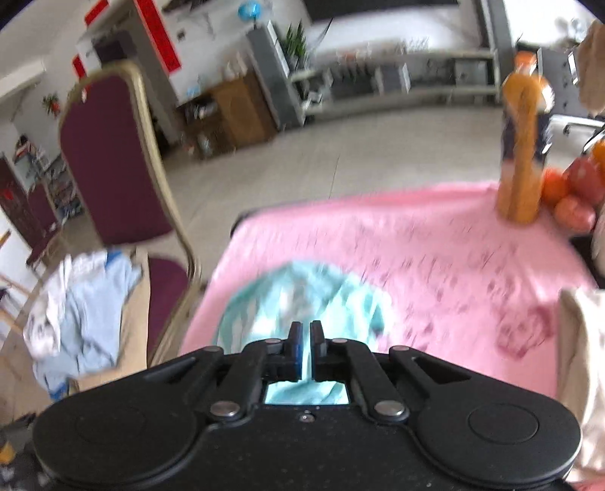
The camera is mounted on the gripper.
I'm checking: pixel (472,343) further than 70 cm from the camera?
no

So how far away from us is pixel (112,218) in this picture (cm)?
approx. 60.5 cm

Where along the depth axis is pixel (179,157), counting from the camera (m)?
approx. 2.983 m

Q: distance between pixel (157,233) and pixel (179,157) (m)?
approx. 2.931 m

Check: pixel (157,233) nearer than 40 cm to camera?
no

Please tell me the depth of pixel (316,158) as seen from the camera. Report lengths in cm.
approx. 172.8 cm

